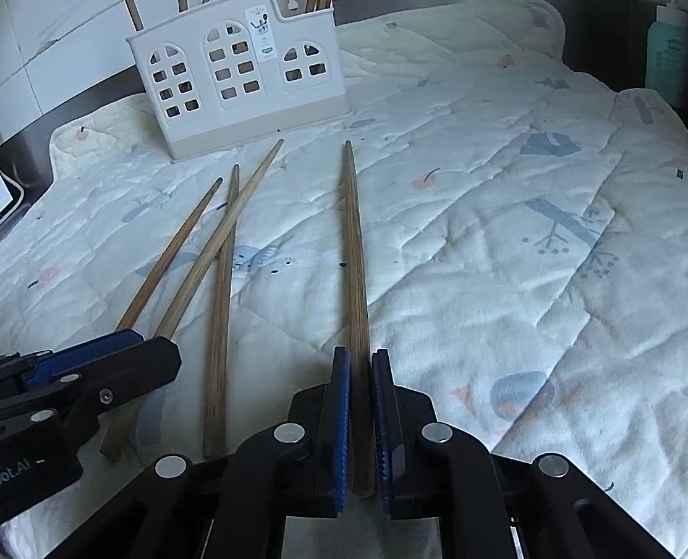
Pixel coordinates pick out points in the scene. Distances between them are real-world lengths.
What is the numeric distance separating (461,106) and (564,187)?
0.536 feet

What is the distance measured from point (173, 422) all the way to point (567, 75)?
498 millimetres

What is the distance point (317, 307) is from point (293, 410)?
6.8 cm

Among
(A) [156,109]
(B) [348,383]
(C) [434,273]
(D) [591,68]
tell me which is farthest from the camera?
(D) [591,68]

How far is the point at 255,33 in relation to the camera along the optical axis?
10.72 inches

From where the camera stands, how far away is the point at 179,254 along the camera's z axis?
0.703 feet

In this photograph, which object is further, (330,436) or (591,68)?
(591,68)

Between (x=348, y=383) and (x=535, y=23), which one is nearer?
(x=348, y=383)

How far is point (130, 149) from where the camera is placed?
17.80 inches

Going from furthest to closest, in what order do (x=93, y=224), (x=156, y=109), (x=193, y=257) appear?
1. (x=156, y=109)
2. (x=93, y=224)
3. (x=193, y=257)

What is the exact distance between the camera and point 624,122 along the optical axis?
22.8 cm

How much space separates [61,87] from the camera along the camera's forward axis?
17.32 inches

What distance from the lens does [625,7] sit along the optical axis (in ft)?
1.067

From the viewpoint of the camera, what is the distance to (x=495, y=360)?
0.120 meters

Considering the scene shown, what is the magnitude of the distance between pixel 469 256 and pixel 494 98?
235 millimetres

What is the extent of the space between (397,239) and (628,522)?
0.153m

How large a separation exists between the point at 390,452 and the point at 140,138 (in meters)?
0.546

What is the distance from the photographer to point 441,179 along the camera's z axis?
213mm

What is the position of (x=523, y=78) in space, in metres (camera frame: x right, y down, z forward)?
(0.202, -0.227, 0.352)

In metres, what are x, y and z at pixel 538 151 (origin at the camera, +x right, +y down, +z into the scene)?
(0.128, -0.083, 0.217)

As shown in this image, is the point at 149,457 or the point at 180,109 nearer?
the point at 149,457

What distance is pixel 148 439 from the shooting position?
0.122 meters

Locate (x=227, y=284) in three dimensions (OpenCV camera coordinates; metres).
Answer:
(-0.057, 0.002, 0.179)
